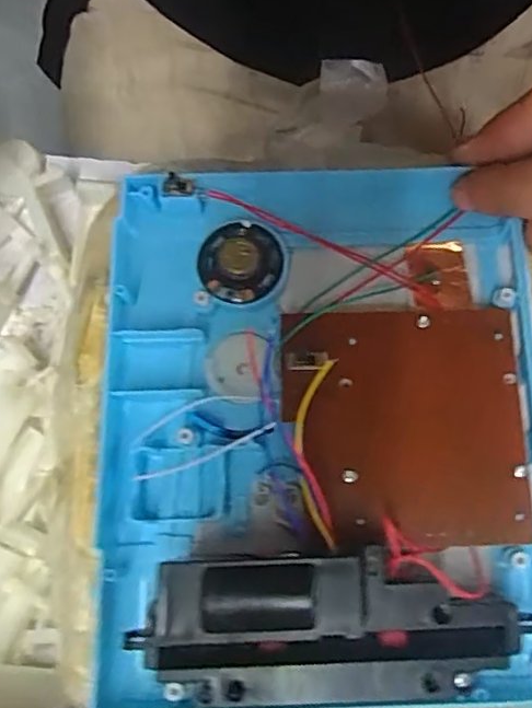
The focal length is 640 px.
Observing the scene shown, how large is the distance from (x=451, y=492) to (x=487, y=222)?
0.307 ft

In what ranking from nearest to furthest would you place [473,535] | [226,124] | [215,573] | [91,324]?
1. [215,573]
2. [473,535]
3. [91,324]
4. [226,124]

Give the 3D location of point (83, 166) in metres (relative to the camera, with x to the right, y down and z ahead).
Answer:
(-0.075, -0.078, 0.273)

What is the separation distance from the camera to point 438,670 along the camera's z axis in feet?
0.532

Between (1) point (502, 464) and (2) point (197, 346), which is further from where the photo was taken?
(2) point (197, 346)

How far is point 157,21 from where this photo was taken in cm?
34.2

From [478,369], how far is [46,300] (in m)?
0.167

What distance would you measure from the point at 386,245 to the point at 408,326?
33 millimetres

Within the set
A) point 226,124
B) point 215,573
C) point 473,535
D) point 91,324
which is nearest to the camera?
point 215,573

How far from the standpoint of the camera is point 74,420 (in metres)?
0.201

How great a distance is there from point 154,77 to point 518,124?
219mm

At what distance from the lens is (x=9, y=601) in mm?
221

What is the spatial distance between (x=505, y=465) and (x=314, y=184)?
0.111 meters

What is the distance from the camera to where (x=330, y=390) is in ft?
0.650

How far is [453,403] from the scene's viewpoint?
0.634ft

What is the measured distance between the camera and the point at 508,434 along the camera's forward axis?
0.187m

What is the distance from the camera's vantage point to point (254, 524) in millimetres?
198

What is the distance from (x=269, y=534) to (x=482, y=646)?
68 millimetres

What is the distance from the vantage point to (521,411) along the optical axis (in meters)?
0.188

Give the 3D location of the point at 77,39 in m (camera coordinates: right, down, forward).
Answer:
(-0.110, -0.185, 0.385)

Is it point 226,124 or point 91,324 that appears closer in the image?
point 91,324

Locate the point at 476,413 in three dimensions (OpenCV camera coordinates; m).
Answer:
(0.065, 0.018, 0.191)
